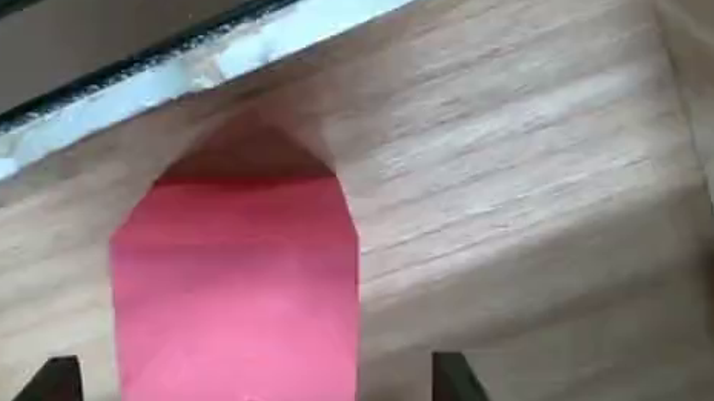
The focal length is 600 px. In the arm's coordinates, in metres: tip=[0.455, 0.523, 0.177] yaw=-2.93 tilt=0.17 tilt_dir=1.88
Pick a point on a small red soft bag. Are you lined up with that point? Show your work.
Small red soft bag: at (238, 317)
Where the gripper would land: (262, 356)
Gap right in the image ≈ -0.005 m
Gap up in the image ≈ 0.019 m
Image right, in the arm's axes = (cos(yaw), sin(yaw)) = (cos(-2.93), sin(-2.93)) = (-0.978, -0.210)
Image up, in the arm's axes = (-sin(yaw), cos(yaw)) = (0.210, -0.978)
Move = gap right × image right + gap up × image up = -0.005 × (-0.978, -0.210) + 0.019 × (0.210, -0.978) = (0.009, -0.018) m
Goal = tip + move = (0.455, 0.523) + (0.009, -0.018) = (0.464, 0.505) m
Length of the move = √(0.009² + (-0.018)²) = 0.02012 m
Lined up (within 0.02 m)? 0.02012 ≥ 0.02, so no
